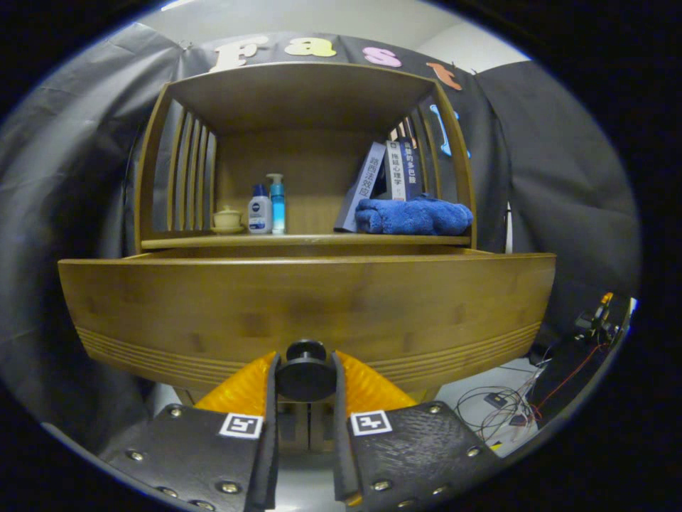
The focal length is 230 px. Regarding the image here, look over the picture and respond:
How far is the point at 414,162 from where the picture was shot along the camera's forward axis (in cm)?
49.1

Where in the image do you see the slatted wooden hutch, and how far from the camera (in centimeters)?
[301,92], 39.2 centimeters

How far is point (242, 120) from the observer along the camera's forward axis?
0.49 m

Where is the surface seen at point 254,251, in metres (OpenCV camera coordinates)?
(-0.116, -0.008, 0.299)

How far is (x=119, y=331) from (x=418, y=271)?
25.6 centimetres

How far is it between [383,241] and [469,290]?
16.3 cm

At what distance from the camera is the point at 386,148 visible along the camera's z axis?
0.49 m

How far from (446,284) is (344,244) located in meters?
0.18

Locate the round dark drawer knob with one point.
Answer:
(305,370)

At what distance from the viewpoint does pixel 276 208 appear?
560 mm

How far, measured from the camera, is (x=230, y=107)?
1.335 feet

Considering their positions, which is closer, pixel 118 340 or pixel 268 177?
pixel 118 340

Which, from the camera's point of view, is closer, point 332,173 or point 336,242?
point 336,242

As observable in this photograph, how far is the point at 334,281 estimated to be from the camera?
5.85 inches

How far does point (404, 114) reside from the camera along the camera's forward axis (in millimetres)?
494

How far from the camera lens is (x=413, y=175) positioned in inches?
19.51

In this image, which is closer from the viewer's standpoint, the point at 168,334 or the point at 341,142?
the point at 168,334

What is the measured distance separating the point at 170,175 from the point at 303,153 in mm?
393

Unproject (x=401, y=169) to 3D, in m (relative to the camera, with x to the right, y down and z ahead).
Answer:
(0.146, -0.228, 0.494)
